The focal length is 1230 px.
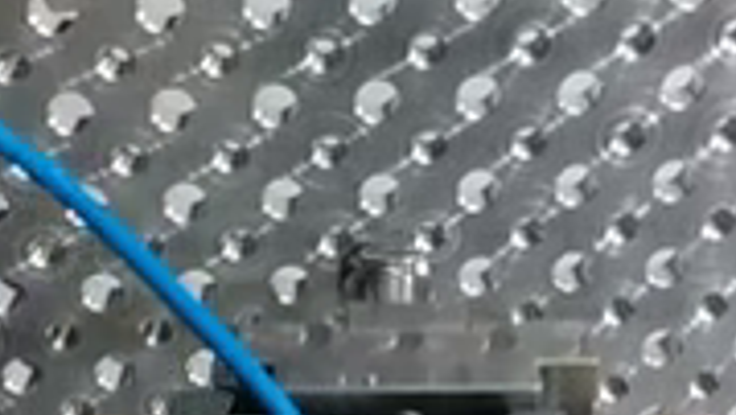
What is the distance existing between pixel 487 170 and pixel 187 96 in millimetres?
61

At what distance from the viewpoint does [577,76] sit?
0.24 m

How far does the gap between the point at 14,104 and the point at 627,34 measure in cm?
11.9

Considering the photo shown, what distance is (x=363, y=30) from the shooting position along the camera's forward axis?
0.24m

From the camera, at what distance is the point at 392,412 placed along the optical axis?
0.433ft

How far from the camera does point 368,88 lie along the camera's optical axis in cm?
24.2

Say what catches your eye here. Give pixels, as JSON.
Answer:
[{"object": "metal holder", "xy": [417, 355]}]

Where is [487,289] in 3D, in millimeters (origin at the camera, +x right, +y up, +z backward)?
(25, -17, -262)

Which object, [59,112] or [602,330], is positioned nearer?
[59,112]

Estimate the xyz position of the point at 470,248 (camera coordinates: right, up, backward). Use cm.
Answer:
(2.1, -0.9, -25.8)

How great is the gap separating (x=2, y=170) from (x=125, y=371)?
2.05 inches

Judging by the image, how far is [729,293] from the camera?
0.26 m

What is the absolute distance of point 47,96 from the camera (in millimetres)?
242

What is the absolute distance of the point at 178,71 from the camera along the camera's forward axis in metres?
0.24

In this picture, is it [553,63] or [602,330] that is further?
[602,330]

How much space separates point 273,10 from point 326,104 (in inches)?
0.83

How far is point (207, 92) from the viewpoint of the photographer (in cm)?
24.2
